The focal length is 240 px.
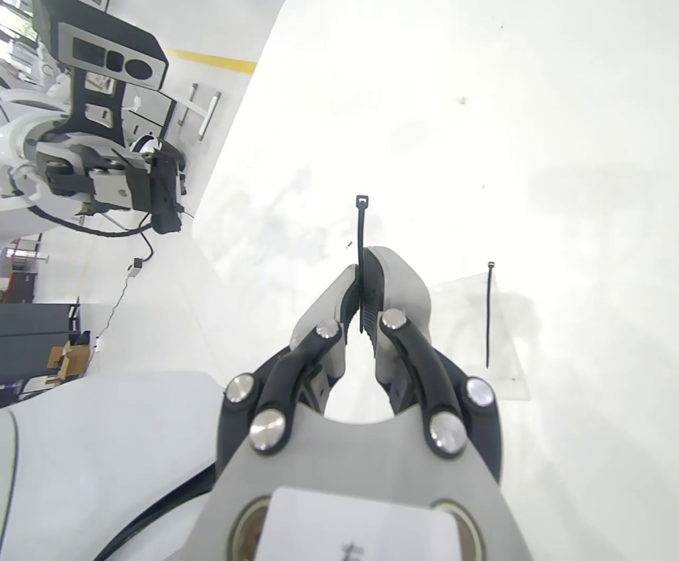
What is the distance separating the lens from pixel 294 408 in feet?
0.207

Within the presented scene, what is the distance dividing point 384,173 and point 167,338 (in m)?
2.638

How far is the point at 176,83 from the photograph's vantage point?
2.772 meters

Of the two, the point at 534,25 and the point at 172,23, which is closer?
the point at 534,25

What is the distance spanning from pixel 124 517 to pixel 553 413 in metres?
0.390

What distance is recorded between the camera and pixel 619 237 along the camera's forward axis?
179 mm

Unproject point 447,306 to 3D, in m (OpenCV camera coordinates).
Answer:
(0.088, 0.044, 0.236)

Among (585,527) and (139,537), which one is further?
(139,537)

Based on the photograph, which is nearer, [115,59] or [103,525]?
[115,59]

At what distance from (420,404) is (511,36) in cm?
35.2

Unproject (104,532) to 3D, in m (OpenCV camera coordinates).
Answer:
(-0.226, 0.239, 0.203)

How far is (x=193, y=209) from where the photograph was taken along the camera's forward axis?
2159mm

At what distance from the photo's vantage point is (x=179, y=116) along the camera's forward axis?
8.557 ft

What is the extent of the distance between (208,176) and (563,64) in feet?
8.157

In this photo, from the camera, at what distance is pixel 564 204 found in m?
0.199

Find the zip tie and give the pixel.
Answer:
(362, 222)

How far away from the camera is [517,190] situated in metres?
0.219

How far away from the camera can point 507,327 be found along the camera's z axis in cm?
20.6
